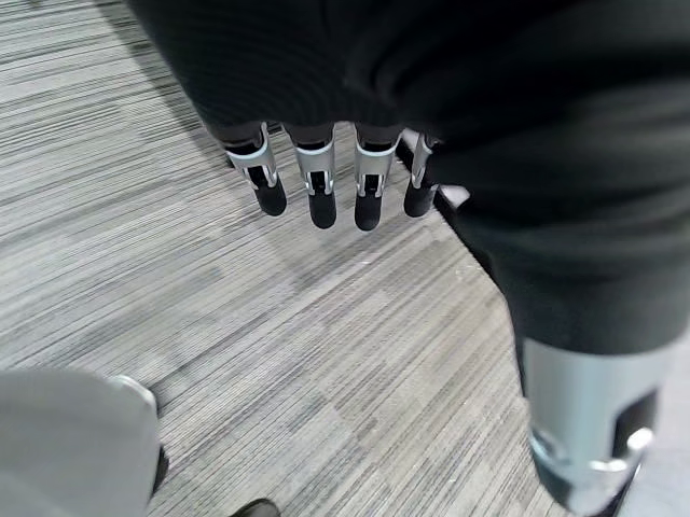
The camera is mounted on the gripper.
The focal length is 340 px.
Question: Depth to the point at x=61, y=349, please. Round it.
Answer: 20 inches

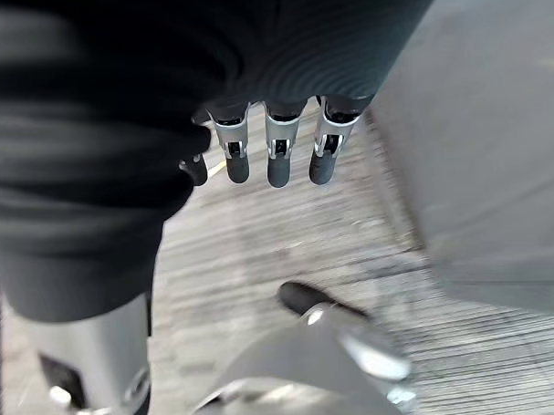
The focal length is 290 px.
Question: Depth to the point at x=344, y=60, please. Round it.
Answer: 3 inches

